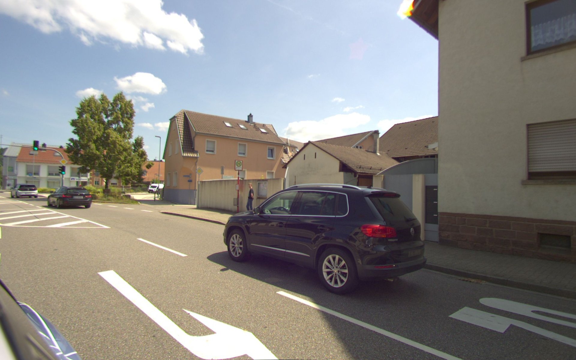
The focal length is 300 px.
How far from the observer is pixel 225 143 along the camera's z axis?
103ft

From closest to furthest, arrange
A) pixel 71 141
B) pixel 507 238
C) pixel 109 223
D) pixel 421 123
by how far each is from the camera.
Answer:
pixel 507 238 → pixel 109 223 → pixel 71 141 → pixel 421 123

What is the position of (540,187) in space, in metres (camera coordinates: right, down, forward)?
(5.89, 0.19, 6.85)

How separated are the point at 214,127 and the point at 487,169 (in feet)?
91.2

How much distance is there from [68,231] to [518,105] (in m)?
13.4

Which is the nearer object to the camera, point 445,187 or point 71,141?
point 445,187

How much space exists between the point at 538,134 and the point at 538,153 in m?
0.44

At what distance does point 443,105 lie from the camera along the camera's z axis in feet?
28.2

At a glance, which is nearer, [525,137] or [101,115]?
[525,137]

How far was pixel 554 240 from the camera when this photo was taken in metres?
6.76

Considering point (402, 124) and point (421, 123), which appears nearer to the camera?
point (421, 123)

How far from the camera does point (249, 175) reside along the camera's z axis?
1297 inches

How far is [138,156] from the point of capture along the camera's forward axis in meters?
33.0

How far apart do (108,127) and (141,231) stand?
89.9 feet

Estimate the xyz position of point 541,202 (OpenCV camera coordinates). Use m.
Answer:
(5.91, 0.52, 6.86)

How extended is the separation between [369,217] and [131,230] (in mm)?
8855

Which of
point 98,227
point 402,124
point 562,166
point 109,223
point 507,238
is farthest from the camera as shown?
point 402,124

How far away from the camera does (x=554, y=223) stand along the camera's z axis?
6.64 metres

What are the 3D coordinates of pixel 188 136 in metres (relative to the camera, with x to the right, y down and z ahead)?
(-9.68, -4.26, 30.62)

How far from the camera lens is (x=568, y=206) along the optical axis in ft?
21.4

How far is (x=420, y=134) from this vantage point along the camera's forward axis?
31838 mm

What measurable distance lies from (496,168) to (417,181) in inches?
81.3

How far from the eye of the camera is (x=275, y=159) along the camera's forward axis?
34.9m
